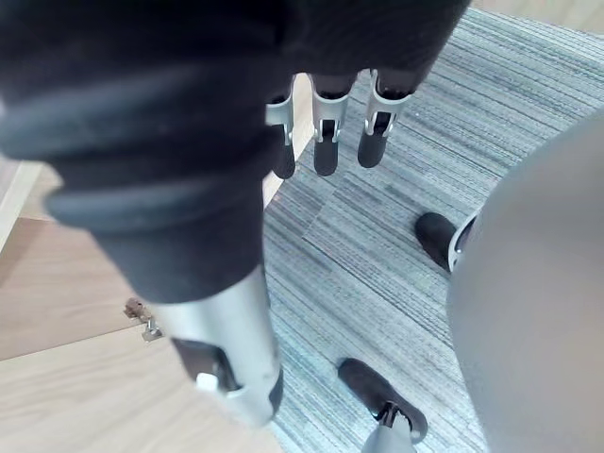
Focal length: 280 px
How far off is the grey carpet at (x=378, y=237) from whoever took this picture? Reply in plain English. From the viewpoint of this photo, the grey carpet at (x=378, y=237) is 586 millimeters away.
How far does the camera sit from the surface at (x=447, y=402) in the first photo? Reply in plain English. The range from the camera to the surface at (x=447, y=402) in the first photo is 526 millimeters.
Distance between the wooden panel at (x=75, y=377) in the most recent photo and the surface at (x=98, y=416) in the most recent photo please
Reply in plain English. Measured in 3D, the distance from the wooden panel at (x=75, y=377) in the most recent photo to the surface at (x=98, y=416) in the most recent photo is 63 millimeters.
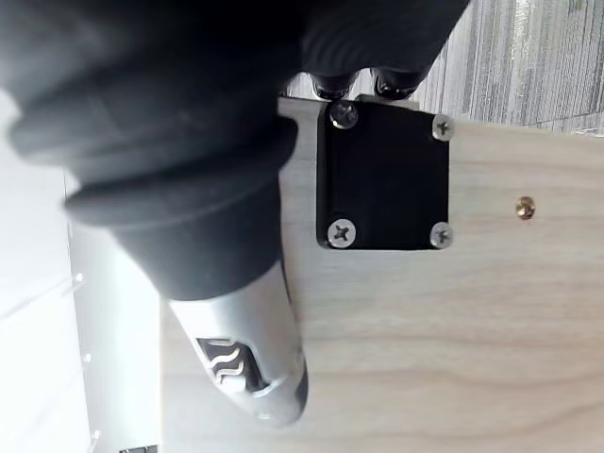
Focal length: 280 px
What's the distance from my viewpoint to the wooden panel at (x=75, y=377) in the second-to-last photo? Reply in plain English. The photo places the wooden panel at (x=75, y=377) in the second-to-last photo at a depth of 390 millimeters.
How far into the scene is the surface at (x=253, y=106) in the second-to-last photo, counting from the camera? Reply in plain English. Looking through the camera, the surface at (x=253, y=106) in the second-to-last photo is about 49 millimeters away.
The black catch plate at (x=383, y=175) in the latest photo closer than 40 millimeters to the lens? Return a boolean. False
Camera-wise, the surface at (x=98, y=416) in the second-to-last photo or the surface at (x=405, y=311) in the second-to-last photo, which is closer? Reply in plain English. Depth-wise, of the surface at (x=98, y=416) in the second-to-last photo and the surface at (x=405, y=311) in the second-to-last photo, the nearer is the surface at (x=98, y=416) in the second-to-last photo.
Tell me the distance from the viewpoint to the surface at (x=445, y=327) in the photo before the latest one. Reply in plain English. The depth of the surface at (x=445, y=327) in the photo before the latest one is 535 millimeters.
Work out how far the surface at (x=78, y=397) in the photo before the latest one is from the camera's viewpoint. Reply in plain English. In camera coordinates, the surface at (x=78, y=397) in the photo before the latest one has a depth of 373 millimeters.
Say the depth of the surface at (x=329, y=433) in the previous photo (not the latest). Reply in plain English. The camera is separated from the surface at (x=329, y=433) in the previous photo (not the latest) by 595 millimeters.
